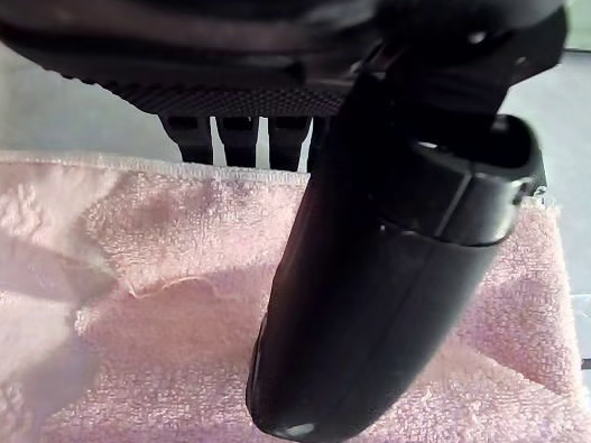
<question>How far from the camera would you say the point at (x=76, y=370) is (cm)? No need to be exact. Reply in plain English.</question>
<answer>The camera sees the point at (x=76, y=370) at a depth of 12 centimeters.</answer>
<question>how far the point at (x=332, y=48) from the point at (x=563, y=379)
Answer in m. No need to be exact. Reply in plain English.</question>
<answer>The real-world distance between the point at (x=332, y=48) and the point at (x=563, y=379) is approximately 0.14 meters.</answer>
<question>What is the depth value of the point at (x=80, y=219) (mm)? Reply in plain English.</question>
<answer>The point at (x=80, y=219) has a depth from the camera of 139 millimeters.</answer>
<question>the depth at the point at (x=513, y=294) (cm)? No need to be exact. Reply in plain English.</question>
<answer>The point at (x=513, y=294) sits 13 centimeters from the camera.</answer>
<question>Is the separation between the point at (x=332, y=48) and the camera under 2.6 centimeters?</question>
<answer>no</answer>
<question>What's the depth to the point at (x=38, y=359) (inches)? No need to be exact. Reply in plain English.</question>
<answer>Measured from the camera, the point at (x=38, y=359) is 5 inches away.</answer>
